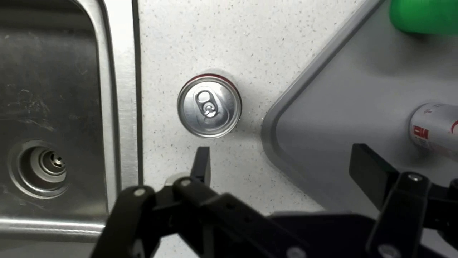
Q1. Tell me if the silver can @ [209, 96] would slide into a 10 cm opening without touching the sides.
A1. yes

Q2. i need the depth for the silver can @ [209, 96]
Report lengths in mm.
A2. Looks like 214 mm.

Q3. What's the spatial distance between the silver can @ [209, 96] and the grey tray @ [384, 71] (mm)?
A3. Roughly 234 mm in a straight line.

